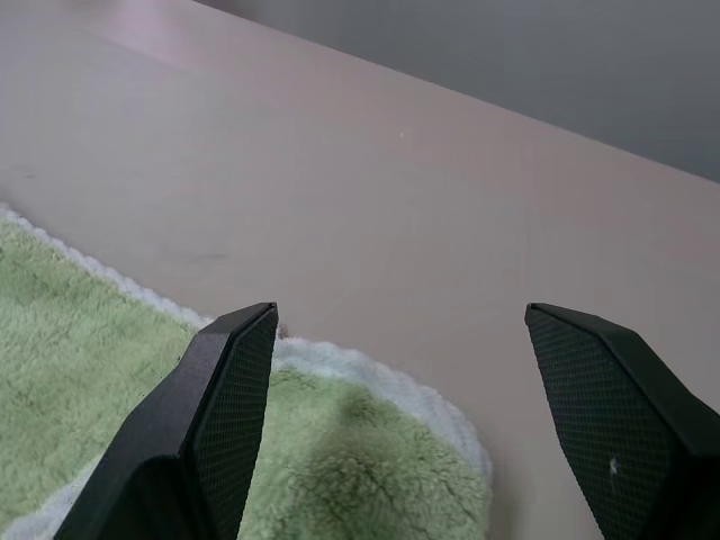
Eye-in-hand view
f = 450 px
The distance between the lens and point x=89, y=440 is 0.14 m.
Measured from the camera, point x=149, y=235 sits behind point x=36, y=303 by 0.04 m.
The estimated depth of point x=151, y=327 from the camera is 0.18 m.
The camera sees point x=125, y=349 at a depth of 0.17 m.
